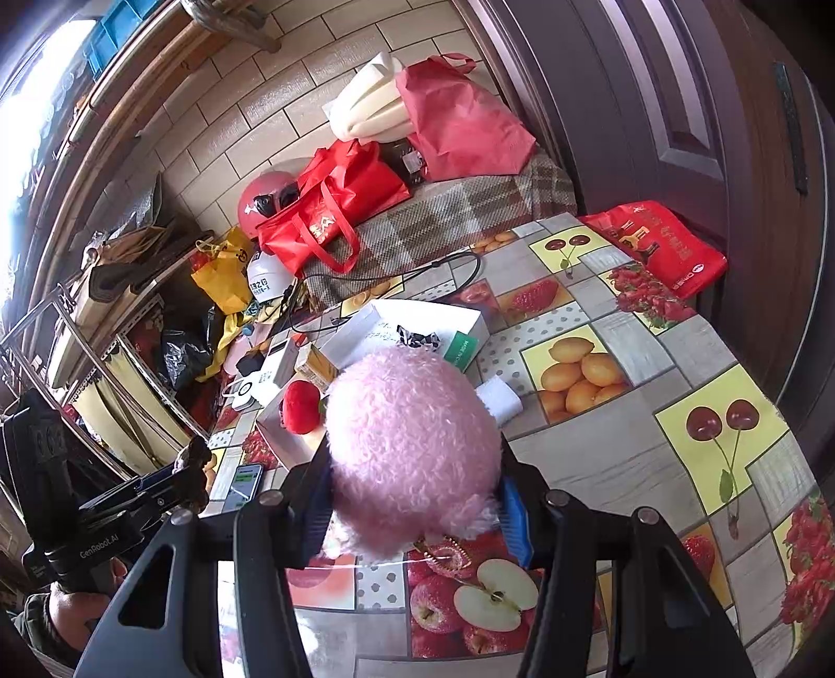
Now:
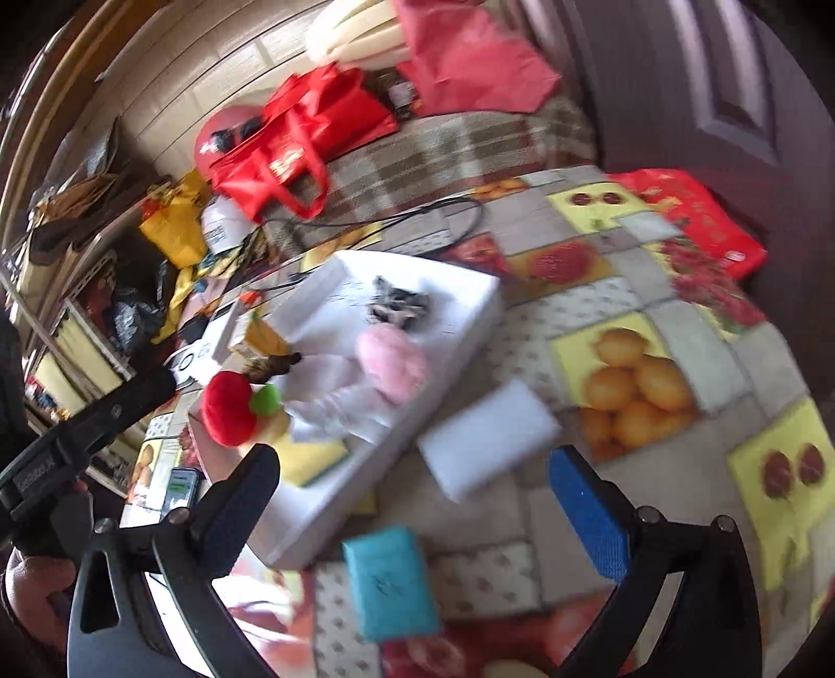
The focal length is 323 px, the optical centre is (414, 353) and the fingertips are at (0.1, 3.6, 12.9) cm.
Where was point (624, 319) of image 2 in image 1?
[576, 331]
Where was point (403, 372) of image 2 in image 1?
[421, 375]
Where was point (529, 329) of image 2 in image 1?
[509, 345]
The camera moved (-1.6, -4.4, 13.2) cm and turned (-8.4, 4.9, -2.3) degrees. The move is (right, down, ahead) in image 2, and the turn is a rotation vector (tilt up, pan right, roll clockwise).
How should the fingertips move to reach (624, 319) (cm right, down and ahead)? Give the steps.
In image 1: (576, 331)
Lens distortion: too large to triangulate
Depth ≈ 24.2 cm
Right of the camera ≈ 18.7 cm
Down from the camera ≈ -3.0 cm
Offset = (right, down, depth) - fingertips = (18.7, -3.0, 24.2) - (0.1, 3.6, 12.9) = (18.6, -6.6, 11.3) cm
Between the fingers? no
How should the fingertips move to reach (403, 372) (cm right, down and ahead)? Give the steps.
In image 1: (421, 375)
Lens distortion: small
With the camera's turn undone = (421, 375) rotated by (8.4, -4.9, 2.3) degrees = (393, 327)
Shift in y = 327 - 372 = -45 px
Pixels from centre = 327 - 353 = -26 px
Depth = (focal length · move down - pixels from centre · move ahead) / shift = (323 · (-4.4) - (-26) · 13.2) / (-45) = (-1421.2 - (-343.2)) / (-45) = -1078 / (-45) = 24.0 cm
Right of the camera = (x - centre x) · depth / focal length = (403 - 414) · 24.0 / 323 = -0.8 cm
Down from the camera = (y - centre y) · depth / focal length = (372 - 353) · 24.0 / 323 = 1.4 cm
Offset = (right, down, depth) - fingertips = (-0.8, 1.4, 24.0) - (0.1, 3.6, 12.9) = (-0.9, -2.2, 11.1) cm
Between the fingers? no
